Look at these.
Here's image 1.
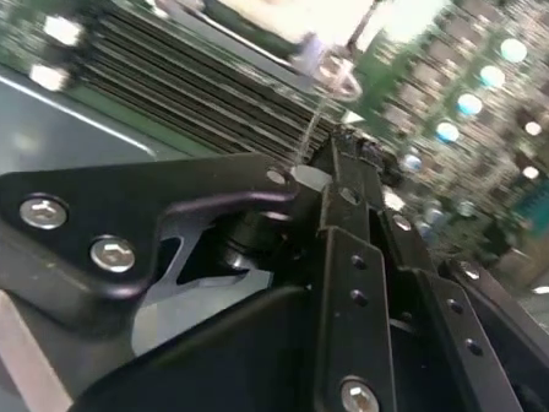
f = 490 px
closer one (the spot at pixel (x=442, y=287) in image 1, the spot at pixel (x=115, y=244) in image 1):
the spot at pixel (x=115, y=244) in image 1
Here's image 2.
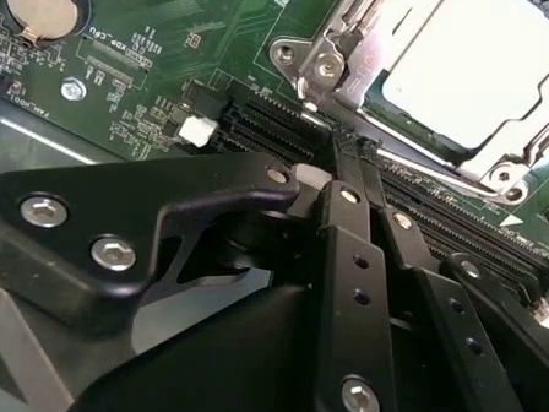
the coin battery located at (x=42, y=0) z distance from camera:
5.4 inches
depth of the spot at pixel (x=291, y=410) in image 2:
2.6 inches
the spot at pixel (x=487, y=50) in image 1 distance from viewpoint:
7.4 inches
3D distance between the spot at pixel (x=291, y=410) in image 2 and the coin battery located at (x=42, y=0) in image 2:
5.1 inches
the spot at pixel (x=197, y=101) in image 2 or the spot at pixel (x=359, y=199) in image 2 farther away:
the spot at pixel (x=197, y=101) in image 2
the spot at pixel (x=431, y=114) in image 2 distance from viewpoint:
5.7 inches
